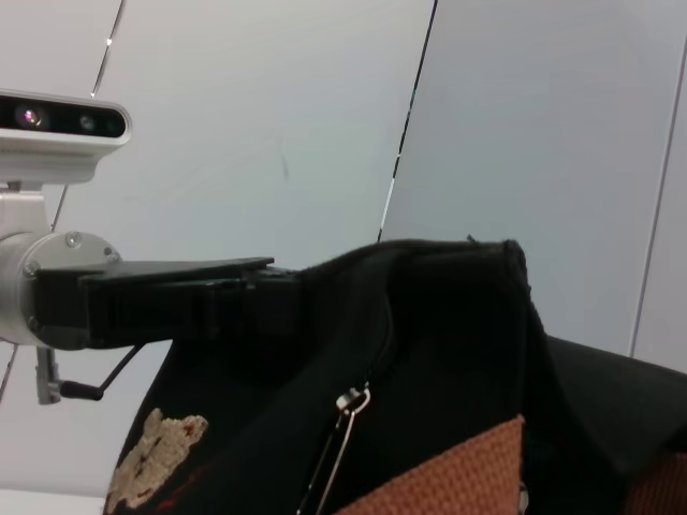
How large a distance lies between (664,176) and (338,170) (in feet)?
1.386

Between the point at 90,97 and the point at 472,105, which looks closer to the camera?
the point at 90,97

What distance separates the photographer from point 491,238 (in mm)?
750

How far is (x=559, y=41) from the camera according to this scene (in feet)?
2.488

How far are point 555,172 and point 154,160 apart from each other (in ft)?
1.482

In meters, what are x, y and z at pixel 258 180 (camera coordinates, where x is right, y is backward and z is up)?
(-0.118, -0.828, 0.100)

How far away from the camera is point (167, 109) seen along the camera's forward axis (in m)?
0.762

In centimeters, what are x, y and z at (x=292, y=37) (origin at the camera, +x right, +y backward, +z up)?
(-7.6, -85.0, 28.9)

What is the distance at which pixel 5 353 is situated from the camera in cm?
68.0

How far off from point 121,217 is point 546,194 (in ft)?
1.547

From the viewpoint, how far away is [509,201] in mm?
746

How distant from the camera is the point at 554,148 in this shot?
717mm

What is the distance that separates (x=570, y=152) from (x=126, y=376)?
1.813 feet

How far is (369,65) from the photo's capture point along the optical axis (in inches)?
36.12

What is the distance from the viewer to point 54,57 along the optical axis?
69.2 cm

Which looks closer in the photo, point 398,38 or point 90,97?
point 90,97

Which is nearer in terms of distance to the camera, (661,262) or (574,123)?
(661,262)
